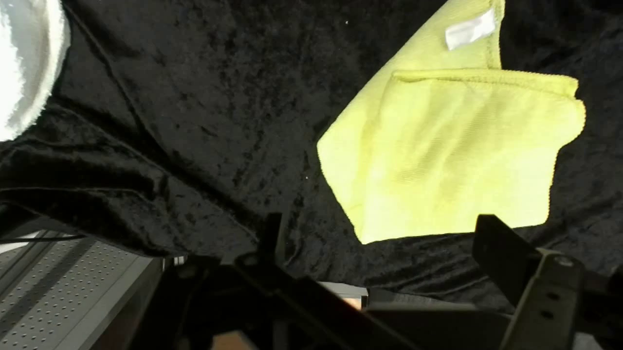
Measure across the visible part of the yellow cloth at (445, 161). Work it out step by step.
Physical size ~ 19.5 cm
Opposite edges: (367, 243), (532, 72)
Apparent size = sqrt((532 - 367)**2 + (243 - 72)**2) = 238 px
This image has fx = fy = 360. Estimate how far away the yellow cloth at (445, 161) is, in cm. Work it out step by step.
Depth = focal length * physical size / apparent size = 360 * 19.5 / 238 = 29.5 cm
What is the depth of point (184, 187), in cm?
35.7
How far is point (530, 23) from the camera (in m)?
0.265
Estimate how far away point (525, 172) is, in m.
0.295
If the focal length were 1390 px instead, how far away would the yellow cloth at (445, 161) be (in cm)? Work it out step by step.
Depth = focal length * physical size / apparent size = 1390 * 19.5 / 238 = 113.9 cm
